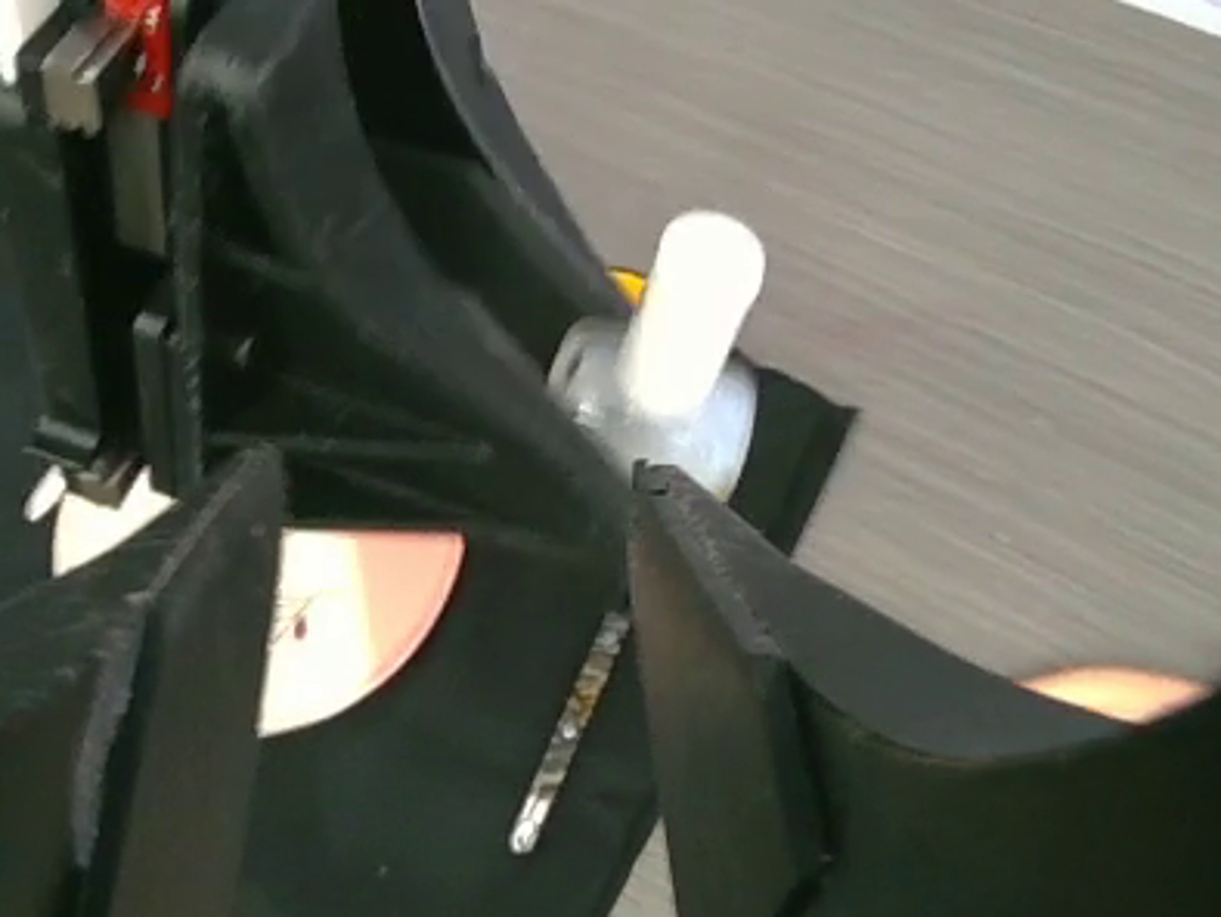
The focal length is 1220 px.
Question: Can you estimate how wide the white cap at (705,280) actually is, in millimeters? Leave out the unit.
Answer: 14

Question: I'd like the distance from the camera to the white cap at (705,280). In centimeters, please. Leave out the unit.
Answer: 17.2

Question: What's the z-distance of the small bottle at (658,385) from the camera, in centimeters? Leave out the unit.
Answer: 18.5

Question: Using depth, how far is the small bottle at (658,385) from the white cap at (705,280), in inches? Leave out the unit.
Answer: 0.8

